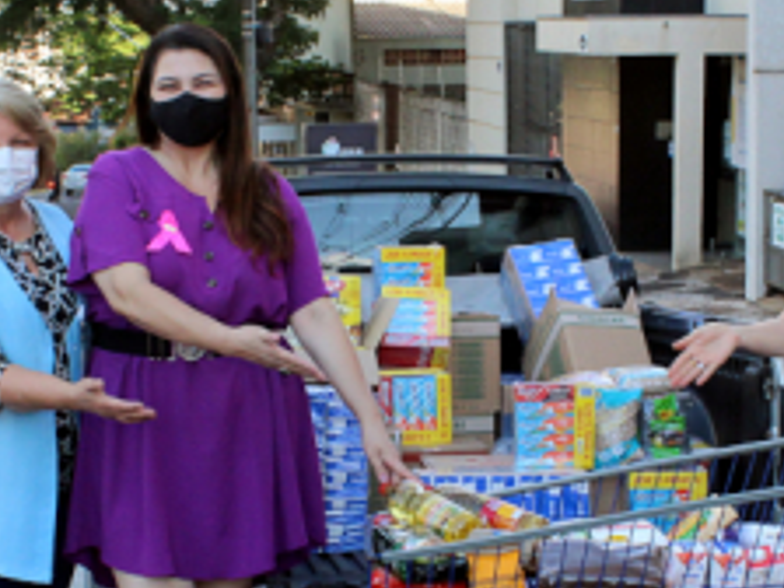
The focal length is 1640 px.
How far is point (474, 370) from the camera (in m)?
5.11
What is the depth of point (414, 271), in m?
5.39
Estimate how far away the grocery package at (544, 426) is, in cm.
457.8
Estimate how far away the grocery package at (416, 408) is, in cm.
486.7
